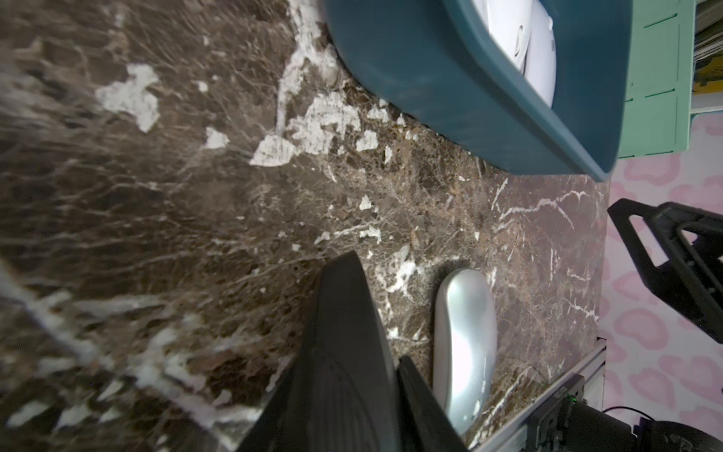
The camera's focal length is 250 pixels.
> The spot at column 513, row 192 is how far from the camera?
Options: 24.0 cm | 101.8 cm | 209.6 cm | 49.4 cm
24.0 cm
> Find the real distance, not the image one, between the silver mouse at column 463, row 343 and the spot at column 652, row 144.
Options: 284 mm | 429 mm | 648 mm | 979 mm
429 mm
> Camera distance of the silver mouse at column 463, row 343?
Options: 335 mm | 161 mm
161 mm
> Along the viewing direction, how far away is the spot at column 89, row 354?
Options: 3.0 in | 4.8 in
3.0 in
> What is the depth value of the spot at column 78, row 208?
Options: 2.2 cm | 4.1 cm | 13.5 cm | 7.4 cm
7.4 cm
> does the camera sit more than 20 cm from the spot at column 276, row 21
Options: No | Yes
No
